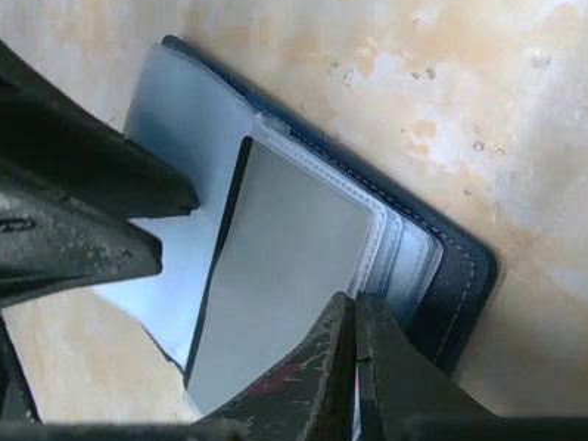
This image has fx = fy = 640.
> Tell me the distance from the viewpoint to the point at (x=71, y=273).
19.0 cm
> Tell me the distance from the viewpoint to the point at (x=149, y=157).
20.8 cm
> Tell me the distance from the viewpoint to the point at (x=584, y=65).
11.3 cm
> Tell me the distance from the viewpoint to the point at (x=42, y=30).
36.0 cm
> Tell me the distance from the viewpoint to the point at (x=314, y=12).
17.6 cm
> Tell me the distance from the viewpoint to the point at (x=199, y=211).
21.1 cm
